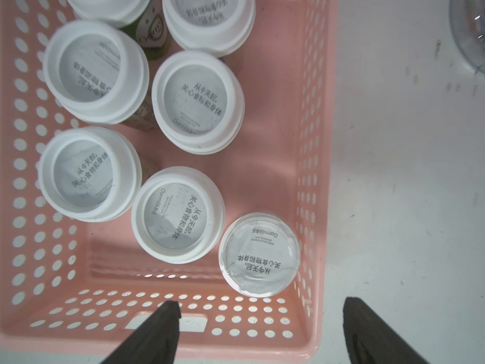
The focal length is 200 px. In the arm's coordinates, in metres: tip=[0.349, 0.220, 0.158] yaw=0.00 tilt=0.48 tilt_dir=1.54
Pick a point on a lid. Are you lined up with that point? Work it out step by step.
Lid: at (259, 245)
Where the gripper would land: (251, 256)
Error right in the image ≈ 0.006 m
Error up in the image ≈ 0.008 m
Image right, in the arm's axes = (cos(yaw), sin(yaw)) = (cos(0.00), sin(0.00)) = (1.000, 0.000)
Image up, in the arm's axes = (-sin(yaw), cos(yaw)) = (0.000, 1.000)
Move = error right × image right + error up × image up = 0.006 × (1.000, 0.000) + 0.008 × (0.000, 1.000) = (0.006, 0.008) m
Target = tip + move = (0.349, 0.220) + (0.006, 0.008) = (0.355, 0.228) m
Distance to move = √(0.006² + 0.008²) = 0.010 m
Lined up (within 0.02 m)? 0.010 < 0.02, so yes
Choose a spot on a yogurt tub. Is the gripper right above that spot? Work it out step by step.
Yogurt tub: at (178, 217)
Where the gripper would land: (251, 256)
Error right in the image ≈ -0.059 m
Error up in the image ≈ 0.030 m
Image right, in the arm's axes = (cos(yaw), sin(yaw)) = (cos(0.00), sin(0.00)) = (1.000, 0.000)
Image up, in the arm's axes = (-sin(yaw), cos(yaw)) = (0.000, 1.000)
Move = error right × image right + error up × image up = -0.059 × (1.000, 0.000) + 0.030 × (0.000, 1.000) = (-0.059, 0.030) m
Target = tip + move = (0.349, 0.220) + (-0.059, 0.030) = (0.290, 0.250) m
Distance to move = √((-0.059)² + 0.030²) = 0.066 m
Lined up (within 0.02 m)? 0.066 ≥ 0.02, so no
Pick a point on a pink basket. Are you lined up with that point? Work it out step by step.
Pink basket: at (77, 282)
Where the gripper would land: (251, 256)
Error right in the image ≈ -0.190 m
Error up in the image ≈ -0.044 m
Image right, in the arm's axes = (cos(yaw), sin(yaw)) = (cos(0.00), sin(0.00)) = (1.000, 0.000)
Image up, in the arm's axes = (-sin(yaw), cos(yaw)) = (0.000, 1.000)
Move = error right × image right + error up × image up = -0.190 × (1.000, 0.000) + (-0.044) × (0.000, 1.000) = (-0.190, -0.044) m
Target = tip + move = (0.349, 0.220) + (-0.190, -0.044) = (0.159, 0.176) m
Distance to move = √((-0.190)² + (-0.044)²) = 0.195 m
Lined up (within 0.02 m)? 0.195 ≥ 0.02, so no
